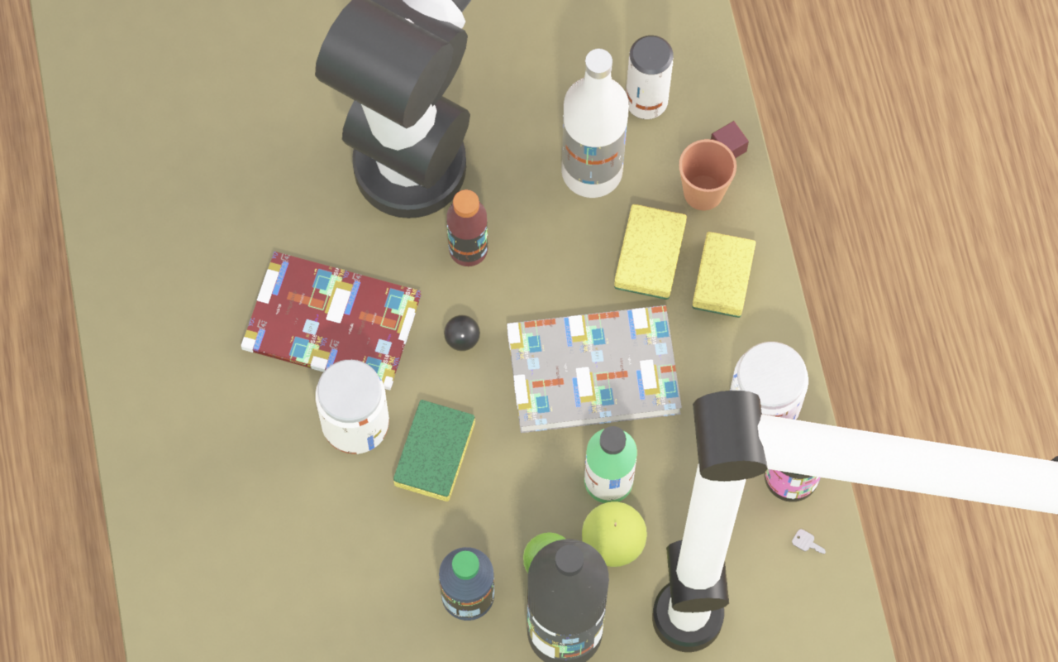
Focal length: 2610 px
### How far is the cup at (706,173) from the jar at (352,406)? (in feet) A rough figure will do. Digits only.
2

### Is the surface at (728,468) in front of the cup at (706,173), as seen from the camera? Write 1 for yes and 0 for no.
1

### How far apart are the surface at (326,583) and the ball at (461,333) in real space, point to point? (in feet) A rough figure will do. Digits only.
1

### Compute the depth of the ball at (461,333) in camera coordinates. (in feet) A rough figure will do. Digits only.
10

